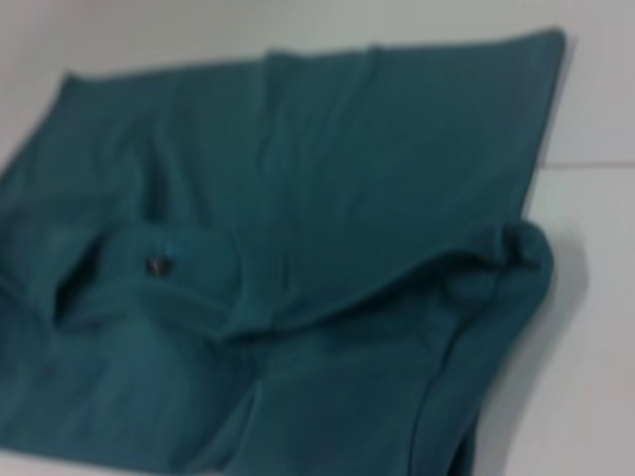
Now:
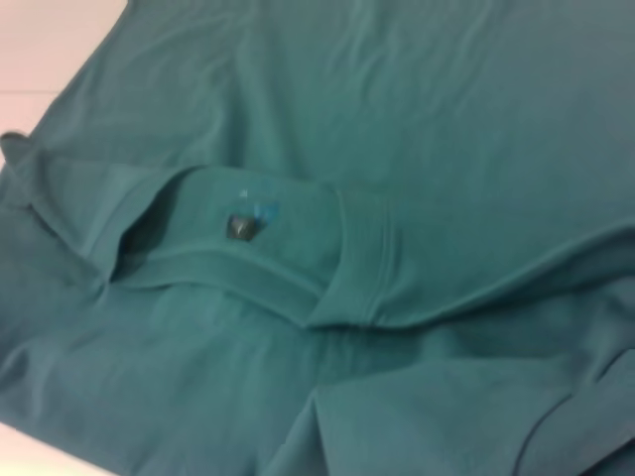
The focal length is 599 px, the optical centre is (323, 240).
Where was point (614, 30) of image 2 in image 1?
[486, 110]
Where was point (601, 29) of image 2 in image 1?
[476, 110]
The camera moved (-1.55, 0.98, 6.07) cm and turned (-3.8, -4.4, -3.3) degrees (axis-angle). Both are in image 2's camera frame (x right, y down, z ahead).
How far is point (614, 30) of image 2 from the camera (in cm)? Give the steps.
In image 1: (486, 110)
Lens distortion: small
With the camera's turn undone = (486, 110) rotated by (3.8, 4.4, 3.3) degrees = (549, 75)
Shift in x = 549 − 614 = -65 px
Pixels from centre = 549 − 323 = 226 px
Depth = (focal length × move right − pixels from centre × move ahead) ÷ shift = (599 × (-1.55) − 226 × 6.07) ÷ (-65) = (-928.45 − 1371.82) ÷ (-65) = -2300.27 ÷ (-65) = 35.4 cm
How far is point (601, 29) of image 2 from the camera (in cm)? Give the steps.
In image 1: (476, 110)
Lens distortion: small
With the camera's turn undone = (476, 110) rotated by (3.8, 4.4, 3.3) degrees = (538, 75)
Shift in x = 538 − 601 = -63 px
Pixels from centre = 538 − 323 = 215 px
Depth = (focal length × move right − pixels from centre × move ahead) ÷ shift = (599 × (-1.55) − 215 × 6.07) ÷ (-63) = (-928.45 − 1305.05) ÷ (-63) = -2233.5 ÷ (-63) = 35.5 cm
